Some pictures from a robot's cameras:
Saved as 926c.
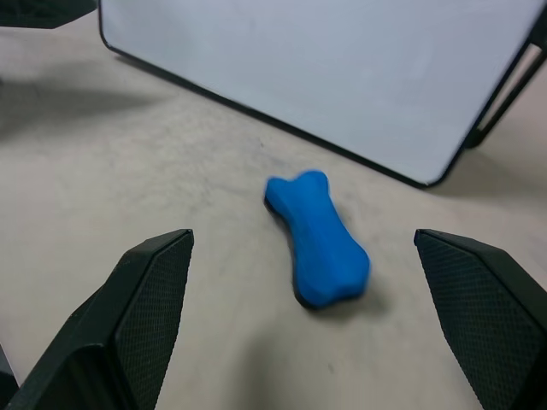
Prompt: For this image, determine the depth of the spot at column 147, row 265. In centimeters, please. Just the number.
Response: 7.2

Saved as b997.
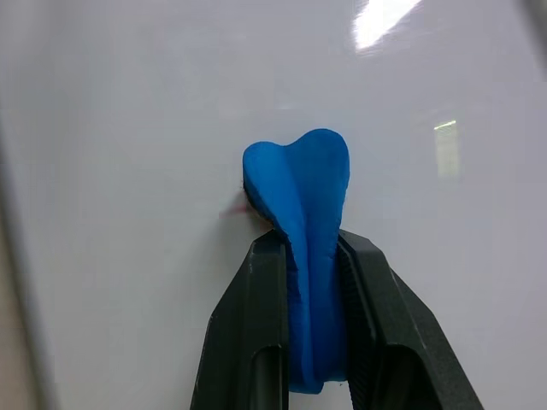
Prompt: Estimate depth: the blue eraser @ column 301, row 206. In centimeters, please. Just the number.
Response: 9.6

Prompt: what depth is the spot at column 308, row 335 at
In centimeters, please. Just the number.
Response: 7.8

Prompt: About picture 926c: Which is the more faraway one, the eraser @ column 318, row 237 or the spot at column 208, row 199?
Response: spot at column 208, row 199

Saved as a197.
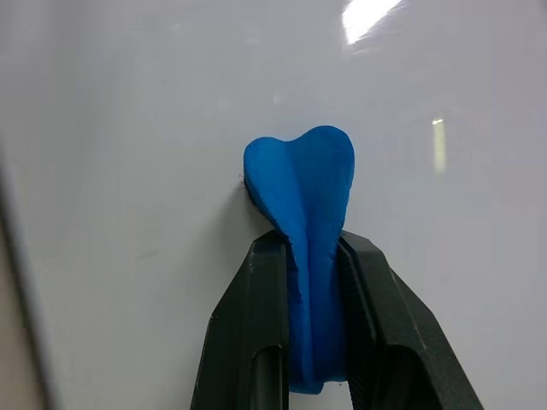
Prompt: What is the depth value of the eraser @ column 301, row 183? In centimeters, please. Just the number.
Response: 9.9

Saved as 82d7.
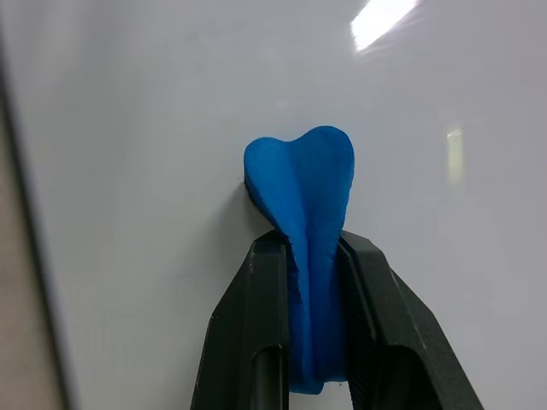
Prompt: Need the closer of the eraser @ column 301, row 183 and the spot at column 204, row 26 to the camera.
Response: eraser @ column 301, row 183

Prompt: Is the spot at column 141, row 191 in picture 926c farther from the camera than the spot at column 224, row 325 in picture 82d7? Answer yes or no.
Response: Yes

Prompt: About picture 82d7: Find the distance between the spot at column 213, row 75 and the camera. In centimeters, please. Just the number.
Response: 13.9

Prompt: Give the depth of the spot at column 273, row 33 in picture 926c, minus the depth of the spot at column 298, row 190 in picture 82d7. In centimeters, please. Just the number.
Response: 12.1

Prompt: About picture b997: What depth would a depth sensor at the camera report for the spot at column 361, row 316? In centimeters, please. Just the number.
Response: 6.6

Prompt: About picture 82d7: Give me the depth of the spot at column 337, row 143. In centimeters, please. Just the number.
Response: 9.8

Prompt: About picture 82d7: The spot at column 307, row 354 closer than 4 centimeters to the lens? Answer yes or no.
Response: No

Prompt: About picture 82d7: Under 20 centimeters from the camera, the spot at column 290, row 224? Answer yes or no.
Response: Yes

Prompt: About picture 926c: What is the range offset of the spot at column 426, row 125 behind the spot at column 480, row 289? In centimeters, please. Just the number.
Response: 12.3

